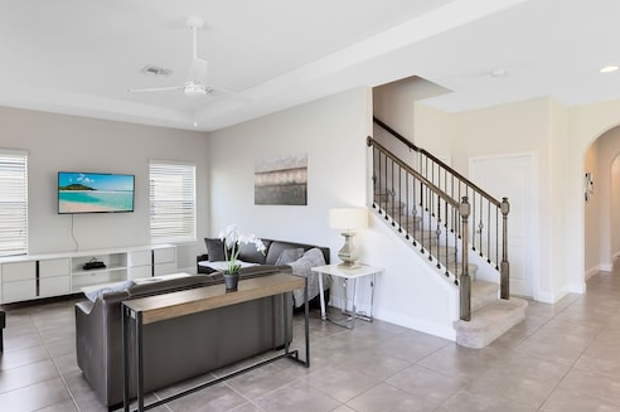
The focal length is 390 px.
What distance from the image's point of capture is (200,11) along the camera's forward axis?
10.3 ft

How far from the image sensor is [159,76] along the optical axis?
472 cm

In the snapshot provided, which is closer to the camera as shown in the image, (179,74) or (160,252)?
(179,74)

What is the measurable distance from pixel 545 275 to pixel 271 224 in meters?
3.97

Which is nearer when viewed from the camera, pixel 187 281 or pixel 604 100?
pixel 187 281

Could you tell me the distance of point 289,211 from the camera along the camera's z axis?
5848mm

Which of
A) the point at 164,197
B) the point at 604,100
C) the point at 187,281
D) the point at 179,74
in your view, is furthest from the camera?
the point at 164,197

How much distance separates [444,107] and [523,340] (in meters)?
3.54

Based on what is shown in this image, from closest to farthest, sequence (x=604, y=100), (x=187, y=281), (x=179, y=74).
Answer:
1. (x=187, y=281)
2. (x=179, y=74)
3. (x=604, y=100)

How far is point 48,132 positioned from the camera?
5.76 m

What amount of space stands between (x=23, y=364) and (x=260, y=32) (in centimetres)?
368

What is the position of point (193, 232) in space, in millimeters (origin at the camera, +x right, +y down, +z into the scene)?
(-2302, 517, 7497)

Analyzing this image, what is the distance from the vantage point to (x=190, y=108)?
6.52 metres

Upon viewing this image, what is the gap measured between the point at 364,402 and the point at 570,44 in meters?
3.53

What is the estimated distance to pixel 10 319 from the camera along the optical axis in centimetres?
463

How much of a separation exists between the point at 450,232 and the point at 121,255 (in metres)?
5.26

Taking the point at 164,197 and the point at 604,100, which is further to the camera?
the point at 164,197

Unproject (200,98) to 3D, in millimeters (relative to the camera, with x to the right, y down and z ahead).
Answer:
(-1689, -1652, 5862)

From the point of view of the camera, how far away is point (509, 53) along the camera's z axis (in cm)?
372

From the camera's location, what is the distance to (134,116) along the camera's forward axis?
6.17 m

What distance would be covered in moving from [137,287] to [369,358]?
2106 mm

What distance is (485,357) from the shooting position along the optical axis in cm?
357

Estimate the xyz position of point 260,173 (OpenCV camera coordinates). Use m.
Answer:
(-0.84, -0.55, 6.36)
